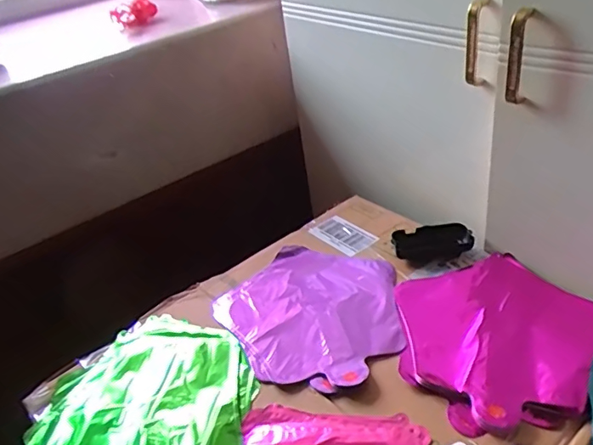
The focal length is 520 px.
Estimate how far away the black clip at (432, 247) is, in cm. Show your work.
Edges: (394, 250), (474, 238)
True span ~ 11.3 cm
Span in pixels = sqrt((474 - 394)**2 + (250 - 238)**2) = 81 px
Depth = focal length * true span / span in pixels = 520 * 11.3 / 81 = 72.5 cm
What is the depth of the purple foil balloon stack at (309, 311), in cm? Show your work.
Edges: (213, 316), (399, 316)
True span ~ 23.7 cm
Span in pixels = 399 - 213 = 186 px
Depth = focal length * true span / span in pixels = 520 * 23.7 / 186 = 66.3 cm
